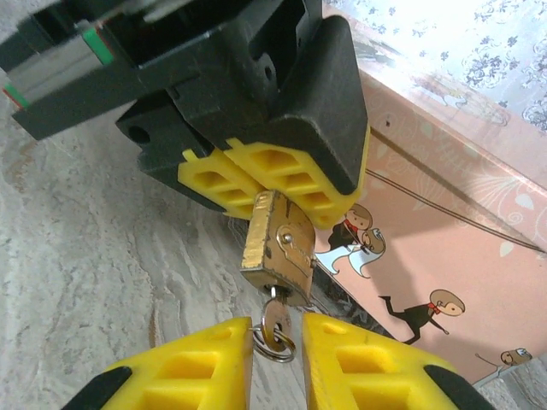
The point at (43, 231) has a depth from the camera of 0.137 meters.
Of the point at (274, 237) and the point at (33, 149), the more distant from the viewpoint is the point at (33, 149).
In camera coordinates, the point at (22, 73) has a depth of 0.075 meters.
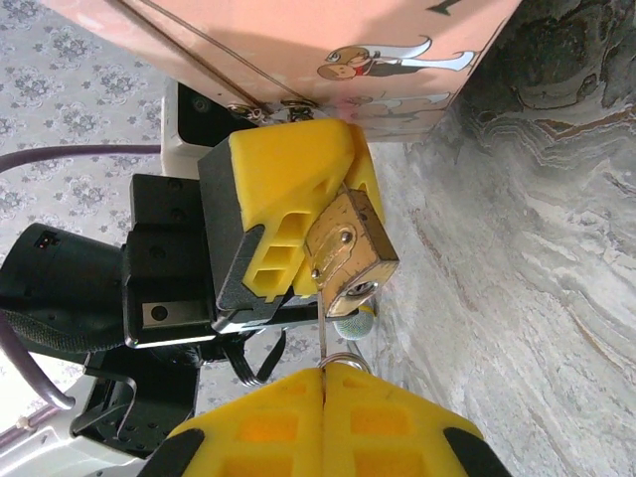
The point at (497, 144) has a depth from the camera of 0.193 meters.
Of the point at (401, 294) and the point at (564, 314), the more distant from the viewpoint is the point at (401, 294).
In camera coordinates, the point at (138, 120) has a depth of 0.624 meters.
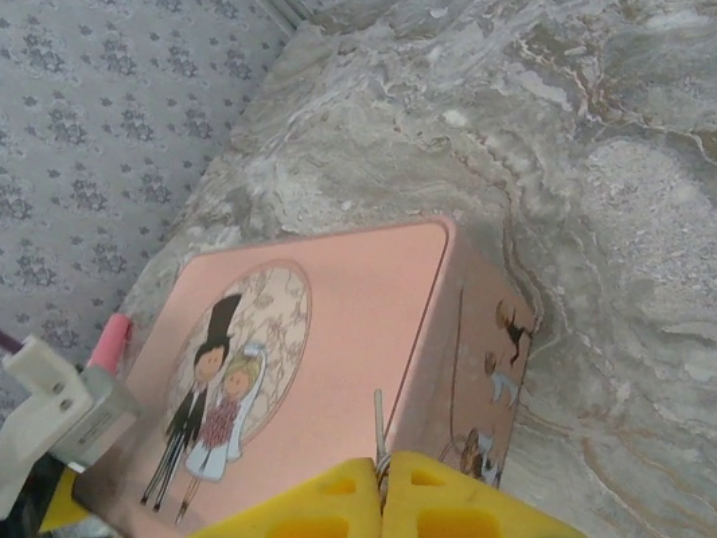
The point at (495, 242) has a depth from the camera of 0.321 meters.
Of the point at (380, 283) and the point at (545, 287), the more distant from the viewpoint is the point at (545, 287).
In camera coordinates, the point at (124, 398) has a depth of 0.279 meters.
